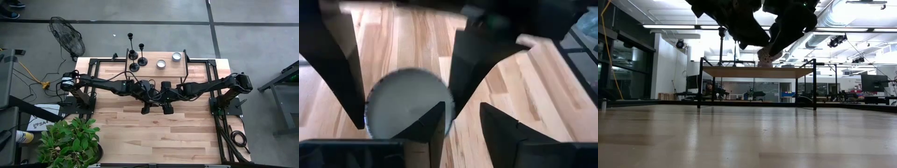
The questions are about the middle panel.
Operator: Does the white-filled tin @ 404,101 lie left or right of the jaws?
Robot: Left, judging by the image.
